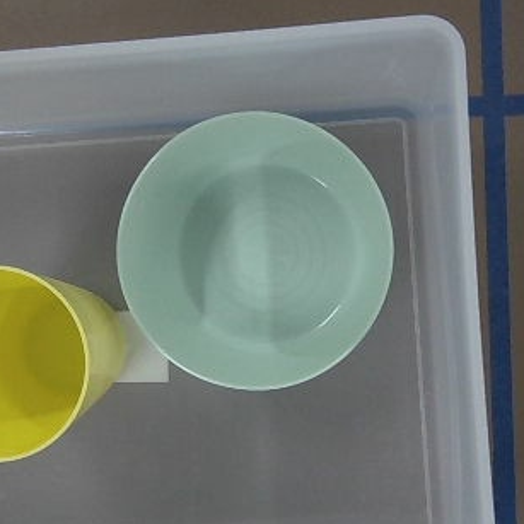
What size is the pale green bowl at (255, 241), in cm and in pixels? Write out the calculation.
True span ≈ 12.0 cm
Opposite edges: (116, 250), (393, 250)
Span in pixels = 393 − 116 = 277 px
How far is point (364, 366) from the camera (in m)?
0.384
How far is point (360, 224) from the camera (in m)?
0.365
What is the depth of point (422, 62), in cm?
31.2
